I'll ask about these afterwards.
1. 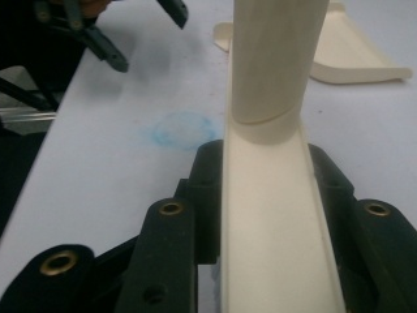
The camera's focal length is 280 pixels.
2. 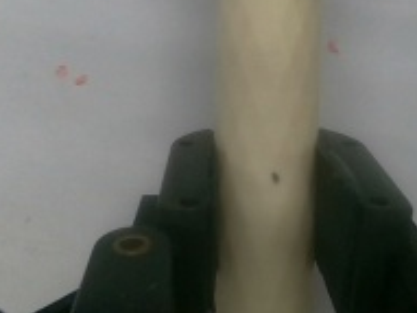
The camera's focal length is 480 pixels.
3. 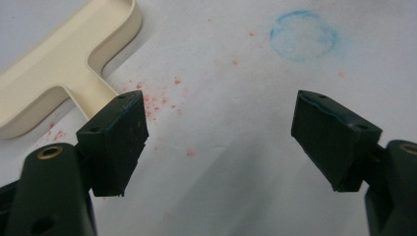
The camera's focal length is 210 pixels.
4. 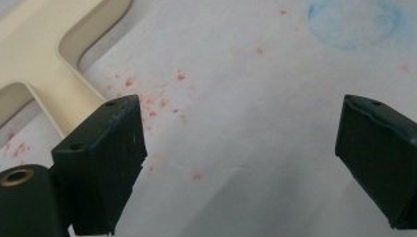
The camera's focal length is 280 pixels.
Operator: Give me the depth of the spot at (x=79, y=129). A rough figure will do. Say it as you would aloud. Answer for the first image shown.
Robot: Twenty-three centimetres
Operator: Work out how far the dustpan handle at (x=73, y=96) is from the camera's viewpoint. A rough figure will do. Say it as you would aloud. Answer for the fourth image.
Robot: Seventeen centimetres
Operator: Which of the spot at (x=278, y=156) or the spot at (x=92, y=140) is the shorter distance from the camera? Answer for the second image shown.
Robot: The spot at (x=278, y=156)
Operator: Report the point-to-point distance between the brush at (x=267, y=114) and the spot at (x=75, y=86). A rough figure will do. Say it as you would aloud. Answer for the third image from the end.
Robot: Seven centimetres
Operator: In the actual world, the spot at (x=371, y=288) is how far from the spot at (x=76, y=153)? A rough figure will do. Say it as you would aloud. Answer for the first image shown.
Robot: Twenty-one centimetres
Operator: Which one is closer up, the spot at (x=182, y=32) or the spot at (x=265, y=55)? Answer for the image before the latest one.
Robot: The spot at (x=265, y=55)
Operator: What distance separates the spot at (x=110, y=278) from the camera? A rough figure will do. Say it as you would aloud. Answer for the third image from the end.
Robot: Seven centimetres
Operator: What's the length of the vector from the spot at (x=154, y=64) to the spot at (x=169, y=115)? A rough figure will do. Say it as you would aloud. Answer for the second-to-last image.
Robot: Five centimetres
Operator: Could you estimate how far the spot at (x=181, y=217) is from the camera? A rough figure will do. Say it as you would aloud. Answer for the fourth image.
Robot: Thirteen centimetres
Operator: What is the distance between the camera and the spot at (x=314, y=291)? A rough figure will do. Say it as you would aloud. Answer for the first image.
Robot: Six centimetres
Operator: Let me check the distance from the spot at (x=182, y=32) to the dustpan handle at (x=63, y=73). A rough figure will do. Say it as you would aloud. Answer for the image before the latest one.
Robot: Twelve centimetres
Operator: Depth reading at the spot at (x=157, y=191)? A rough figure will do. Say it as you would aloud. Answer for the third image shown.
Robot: Thirteen centimetres
